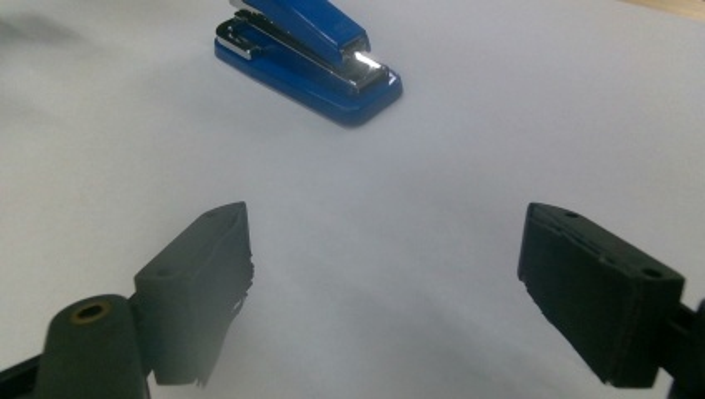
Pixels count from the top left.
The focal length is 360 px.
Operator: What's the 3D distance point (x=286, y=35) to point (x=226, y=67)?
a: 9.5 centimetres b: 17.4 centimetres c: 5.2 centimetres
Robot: c
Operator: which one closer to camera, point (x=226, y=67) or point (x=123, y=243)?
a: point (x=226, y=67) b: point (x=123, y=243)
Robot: b
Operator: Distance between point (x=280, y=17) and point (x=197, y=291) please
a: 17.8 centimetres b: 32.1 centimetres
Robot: a
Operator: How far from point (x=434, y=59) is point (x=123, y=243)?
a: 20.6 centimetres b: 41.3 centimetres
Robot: a
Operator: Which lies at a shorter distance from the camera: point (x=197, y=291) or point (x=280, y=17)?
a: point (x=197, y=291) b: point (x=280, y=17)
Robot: a
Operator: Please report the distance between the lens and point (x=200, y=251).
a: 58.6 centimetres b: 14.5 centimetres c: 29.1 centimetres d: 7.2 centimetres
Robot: d
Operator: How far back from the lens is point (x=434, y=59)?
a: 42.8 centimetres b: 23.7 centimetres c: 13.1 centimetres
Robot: b
